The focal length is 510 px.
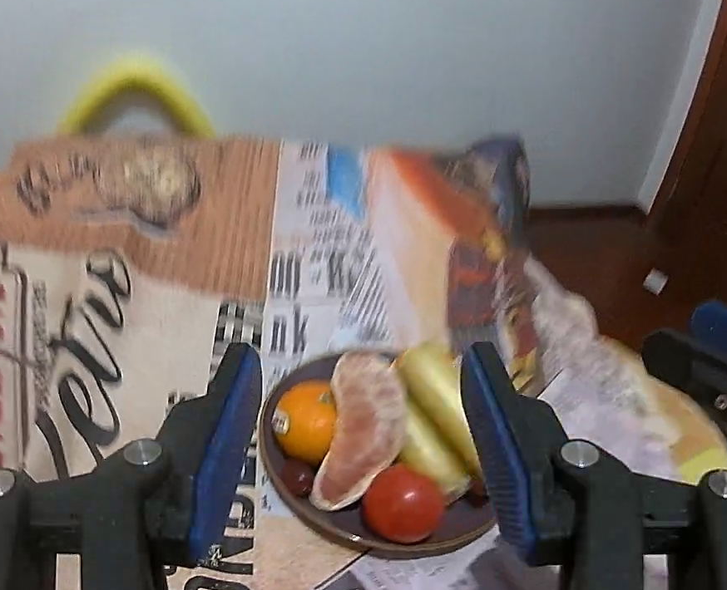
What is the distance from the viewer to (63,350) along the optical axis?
13.41 inches

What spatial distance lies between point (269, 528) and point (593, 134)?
6.330 feet

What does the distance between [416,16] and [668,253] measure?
153.5 centimetres

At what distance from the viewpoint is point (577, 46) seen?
150.4cm

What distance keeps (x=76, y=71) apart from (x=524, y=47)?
133.7 cm

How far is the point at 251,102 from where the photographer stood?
50.50 inches

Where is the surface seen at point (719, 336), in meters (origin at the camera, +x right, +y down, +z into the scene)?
(0.147, 0.022, 0.174)

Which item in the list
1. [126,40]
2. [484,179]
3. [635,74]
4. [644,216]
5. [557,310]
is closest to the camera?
[557,310]

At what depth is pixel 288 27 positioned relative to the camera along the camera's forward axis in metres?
1.18

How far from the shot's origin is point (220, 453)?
86 mm

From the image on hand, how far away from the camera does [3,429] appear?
0.29 m

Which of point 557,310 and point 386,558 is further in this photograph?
point 557,310

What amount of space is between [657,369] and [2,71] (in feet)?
4.66

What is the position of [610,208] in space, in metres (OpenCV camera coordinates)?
(1.126, -0.367, 2.106)

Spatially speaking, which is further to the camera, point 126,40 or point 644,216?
point 644,216

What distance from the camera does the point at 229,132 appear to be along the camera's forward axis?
131.7 cm

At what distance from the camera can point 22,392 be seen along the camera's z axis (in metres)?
0.32
